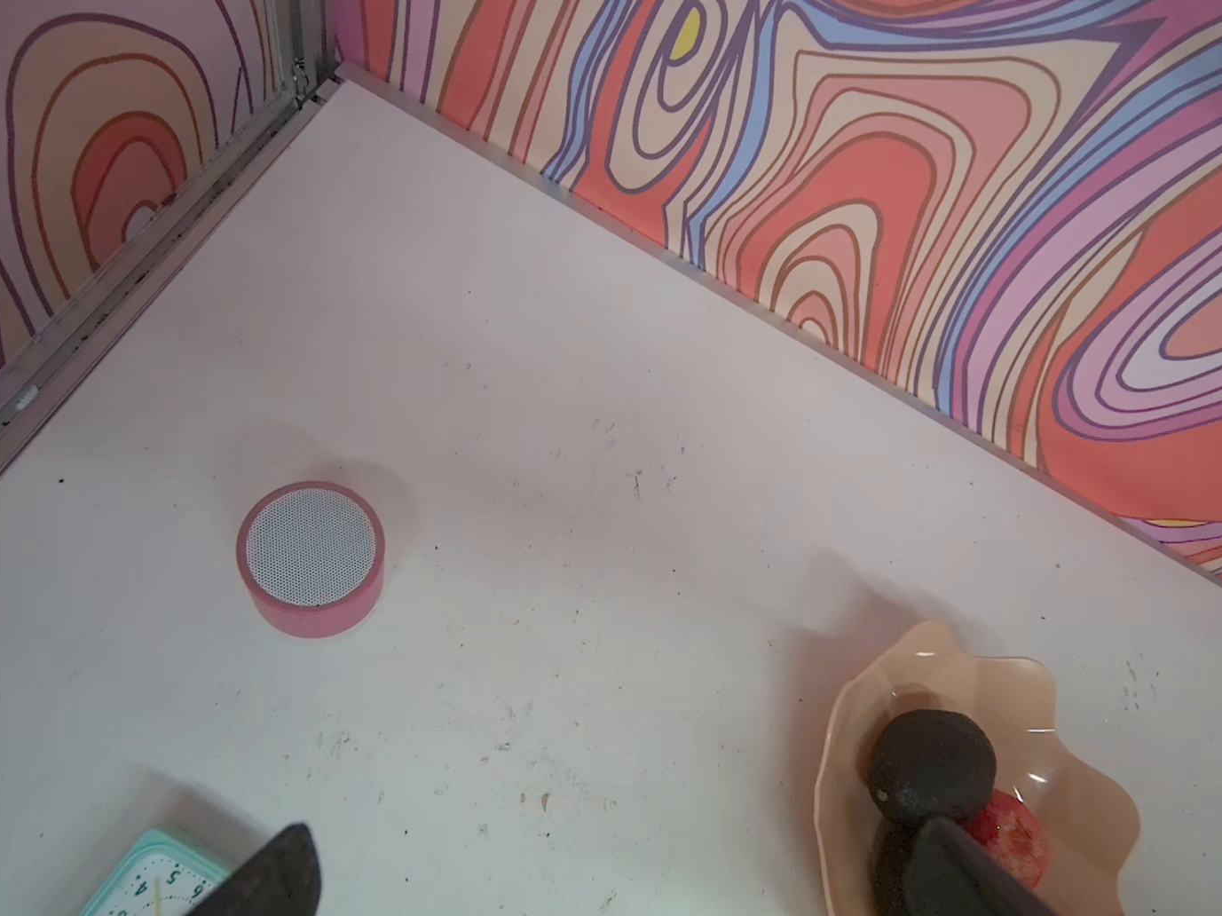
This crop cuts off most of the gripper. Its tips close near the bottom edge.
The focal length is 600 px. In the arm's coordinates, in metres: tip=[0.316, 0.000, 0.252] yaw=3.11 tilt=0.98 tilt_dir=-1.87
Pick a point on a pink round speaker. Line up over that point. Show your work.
Pink round speaker: at (311, 538)
Where the gripper would land: (421, 851)
Gap right in the picture ≈ -0.072 m
Gap up in the picture ≈ 0.121 m
Picture right, in the arm's axes = (cos(yaw), sin(yaw)) = (cos(3.11), sin(3.11)) = (-1.000, 0.032)
Picture up, in the arm's axes = (-sin(yaw), cos(yaw)) = (-0.032, -1.000)
Move = gap right * picture right + gap up * picture up = -0.072 * (-1.000, 0.032) + 0.121 * (-0.032, -1.000) = (0.068, -0.123) m
Goal = tip + move = (0.316, 0.000) + (0.068, -0.123) = (0.384, -0.123) m
Length of the move = sqrt(0.068^2 + (-0.123)^2) = 0.141 m
Lined up already (within 0.02 m)? 0.141 >= 0.02, so no
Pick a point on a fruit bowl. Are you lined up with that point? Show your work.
Fruit bowl: at (920, 675)
Where the gripper would land: (421, 851)
Gap right in the picture ≈ 0.307 m
Gap up in the picture ≈ 0.096 m
Picture right, in the arm's axes = (cos(yaw), sin(yaw)) = (cos(3.11), sin(3.11)) = (-1.000, 0.032)
Picture up, in the arm's axes = (-sin(yaw), cos(yaw)) = (-0.032, -1.000)
Move = gap right * picture right + gap up * picture up = 0.307 * (-1.000, 0.032) + 0.096 * (-0.032, -1.000) = (-0.310, -0.086) m
Goal = tip + move = (0.316, 0.000) + (-0.310, -0.086) = (0.006, -0.086) m
Length of the move = sqrt((-0.310)^2 + (-0.086)^2) = 0.322 m
Lined up (within 0.02 m)? 0.322 >= 0.02, so no
